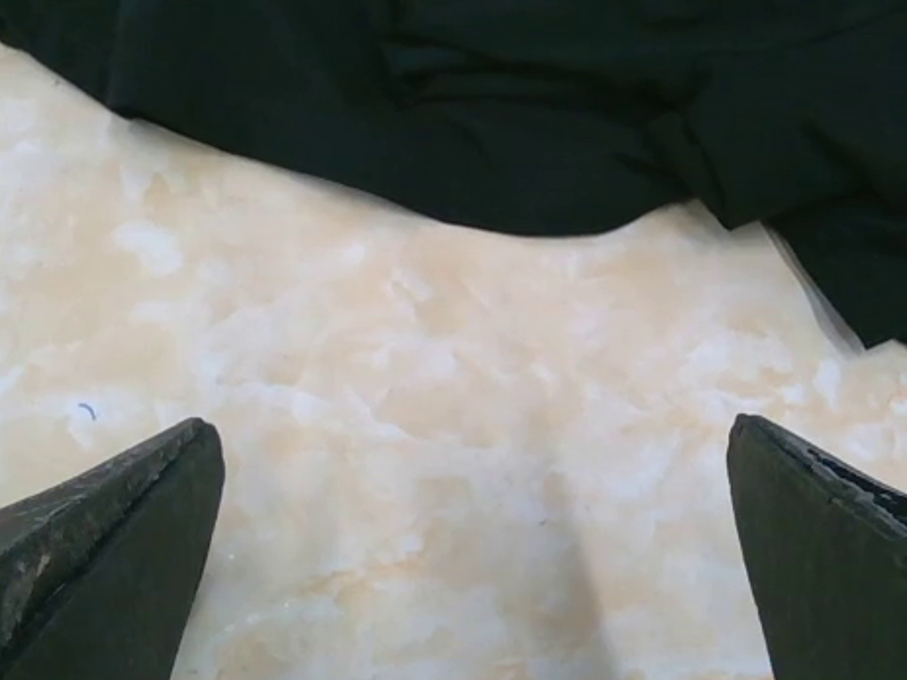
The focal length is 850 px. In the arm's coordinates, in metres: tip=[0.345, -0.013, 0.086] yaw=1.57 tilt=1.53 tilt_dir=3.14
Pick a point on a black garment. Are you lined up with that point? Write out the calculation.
Black garment: pixel (547, 38)
Where the gripper would land, going straight down: (456, 590)
Gap right in the picture ≈ 0.025 m
Gap up in the picture ≈ 0.174 m
Picture right, in the arm's axes = (cos(yaw), sin(yaw)) = (cos(1.57), sin(1.57)) = (0.001, 1.000)
Picture up, in the arm's axes = (-sin(yaw), cos(yaw)) = (-1.000, 0.001)
Move = gap right × picture right + gap up × picture up = 0.025 × (0.001, 1.000) + 0.174 × (-1.000, 0.001) = (-0.174, 0.025) m
New position = tip + move = (0.345, -0.013) + (-0.174, 0.025) = (0.171, 0.012) m
Length of the move = √((-0.174)² + 0.025²) = 0.176 m
Lined up (within 0.02 m)? 0.176 ≥ 0.02, so no
